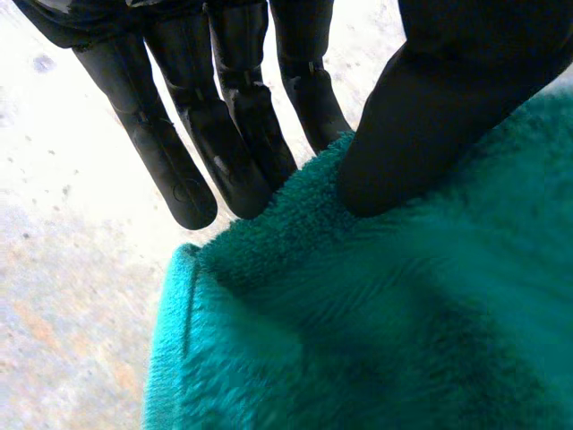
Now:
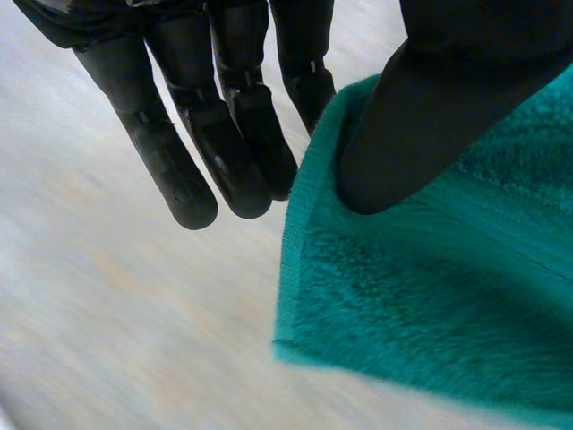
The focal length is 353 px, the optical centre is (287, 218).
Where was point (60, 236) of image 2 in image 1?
out of view
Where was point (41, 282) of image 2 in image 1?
out of view
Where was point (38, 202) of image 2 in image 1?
out of view
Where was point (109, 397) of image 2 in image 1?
out of view
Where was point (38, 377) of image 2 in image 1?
out of view
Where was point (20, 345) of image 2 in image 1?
out of view
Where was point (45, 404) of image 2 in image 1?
out of view
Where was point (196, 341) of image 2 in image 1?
[110, 389]
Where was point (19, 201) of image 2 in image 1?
out of view
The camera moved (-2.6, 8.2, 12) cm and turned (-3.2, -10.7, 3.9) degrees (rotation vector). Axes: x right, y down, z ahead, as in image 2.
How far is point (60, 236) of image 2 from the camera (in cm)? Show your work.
Same point in image 1: out of view, so can't triangulate
Depth: about 55.0 cm
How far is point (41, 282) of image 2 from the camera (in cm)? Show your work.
Same point in image 1: out of view, so can't triangulate
Depth: about 53.0 cm
